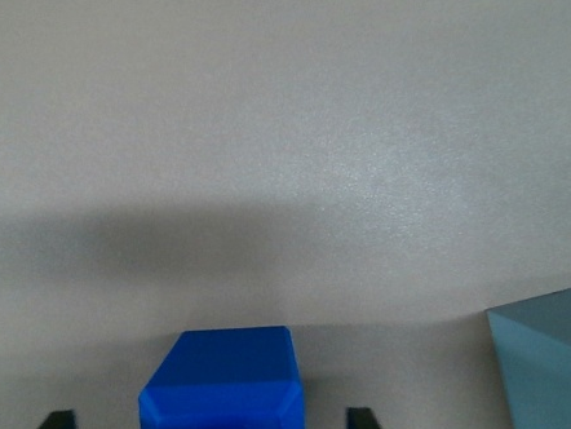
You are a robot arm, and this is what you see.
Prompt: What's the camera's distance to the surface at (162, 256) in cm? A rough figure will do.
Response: 20 cm.

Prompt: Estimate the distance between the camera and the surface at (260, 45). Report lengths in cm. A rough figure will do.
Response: 21 cm.

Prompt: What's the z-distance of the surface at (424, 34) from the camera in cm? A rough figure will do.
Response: 21 cm.

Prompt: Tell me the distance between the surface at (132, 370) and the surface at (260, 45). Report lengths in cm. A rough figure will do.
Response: 14 cm.

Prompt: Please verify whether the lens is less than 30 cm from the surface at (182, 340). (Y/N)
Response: Y.

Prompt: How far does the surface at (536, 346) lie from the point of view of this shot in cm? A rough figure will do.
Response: 17 cm.

